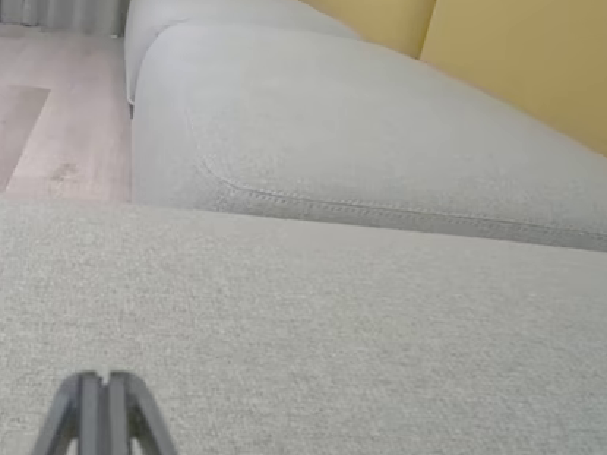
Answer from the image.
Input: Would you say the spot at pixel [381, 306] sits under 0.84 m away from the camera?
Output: yes
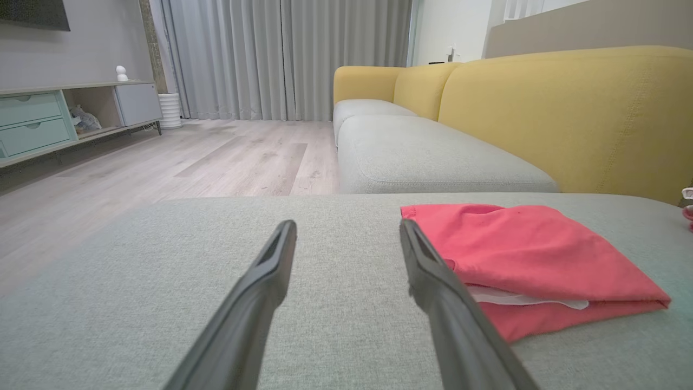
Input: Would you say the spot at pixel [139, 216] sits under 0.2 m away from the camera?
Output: no
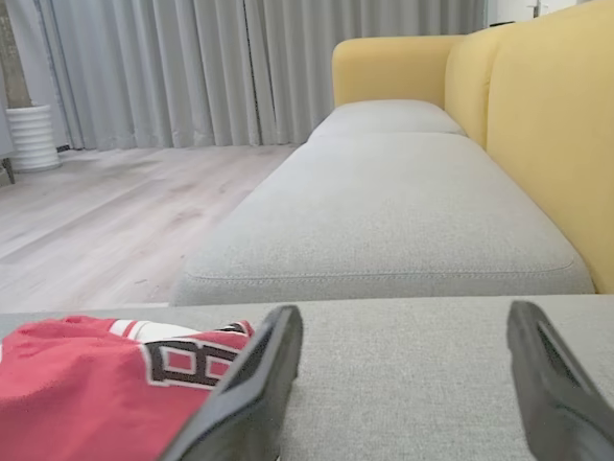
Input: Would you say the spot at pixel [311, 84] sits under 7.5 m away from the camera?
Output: yes
